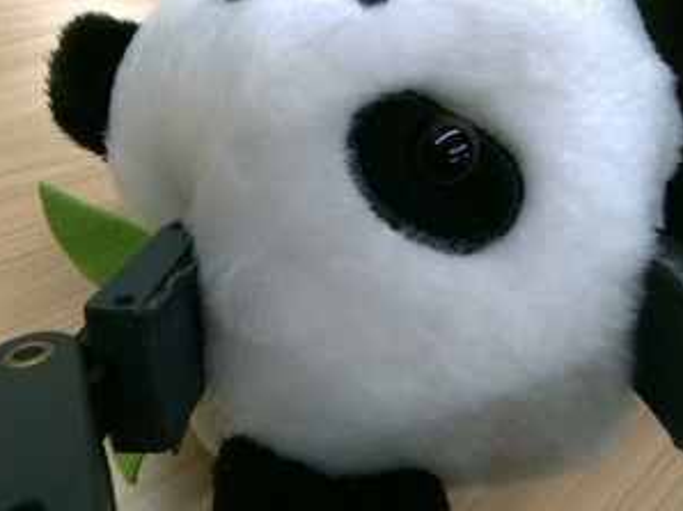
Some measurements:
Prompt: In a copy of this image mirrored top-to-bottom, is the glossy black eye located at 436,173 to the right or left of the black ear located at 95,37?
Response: Right.

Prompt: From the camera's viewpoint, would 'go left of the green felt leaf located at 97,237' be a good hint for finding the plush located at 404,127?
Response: No.

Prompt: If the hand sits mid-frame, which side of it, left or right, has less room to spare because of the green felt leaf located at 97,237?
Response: Left.

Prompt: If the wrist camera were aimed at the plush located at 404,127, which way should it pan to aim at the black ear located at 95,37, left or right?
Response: Left.

